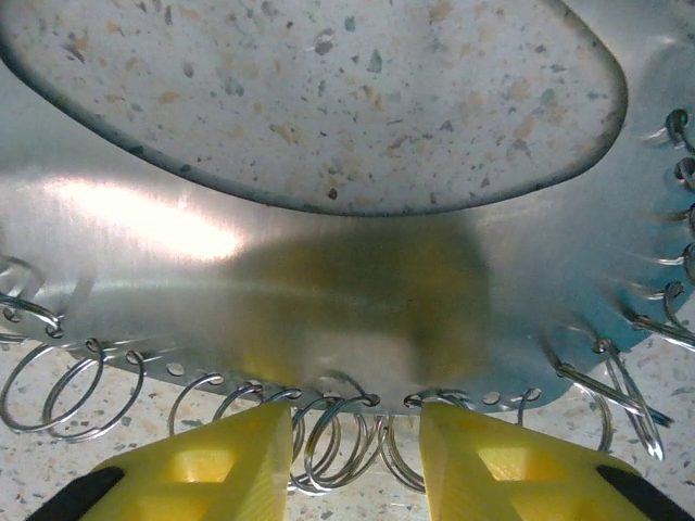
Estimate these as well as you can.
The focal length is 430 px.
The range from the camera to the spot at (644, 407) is 4 in.
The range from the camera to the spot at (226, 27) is 3 in.
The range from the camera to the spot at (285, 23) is 3 in.
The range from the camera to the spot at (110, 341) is 4 in.
